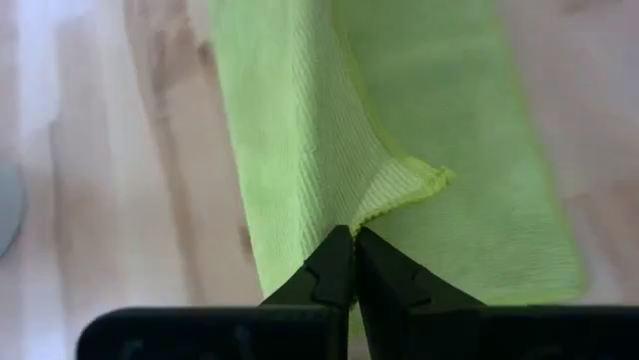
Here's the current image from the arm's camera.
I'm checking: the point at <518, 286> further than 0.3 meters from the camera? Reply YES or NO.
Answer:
NO
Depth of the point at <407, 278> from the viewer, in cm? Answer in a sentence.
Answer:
The camera sees the point at <407, 278> at a depth of 6.9 centimeters.
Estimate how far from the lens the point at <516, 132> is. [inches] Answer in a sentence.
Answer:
The distance between the lens and the point at <516, 132> is 6.9 inches.
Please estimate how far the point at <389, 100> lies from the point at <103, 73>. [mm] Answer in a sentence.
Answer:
A string stretched from the point at <389, 100> to the point at <103, 73> would measure 237 millimeters.
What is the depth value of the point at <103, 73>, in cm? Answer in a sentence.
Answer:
In camera coordinates, the point at <103, 73> has a depth of 26.5 centimeters.
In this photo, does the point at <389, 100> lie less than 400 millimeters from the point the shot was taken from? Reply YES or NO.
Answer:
YES
